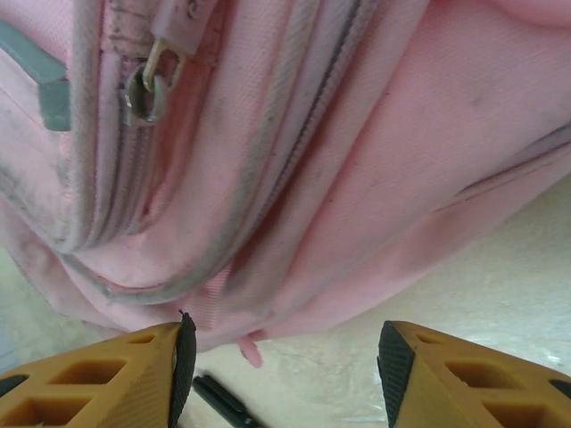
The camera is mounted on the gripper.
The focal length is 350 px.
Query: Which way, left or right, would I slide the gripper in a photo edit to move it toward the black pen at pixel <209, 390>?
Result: left
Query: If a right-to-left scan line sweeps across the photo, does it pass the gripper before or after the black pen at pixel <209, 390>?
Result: before
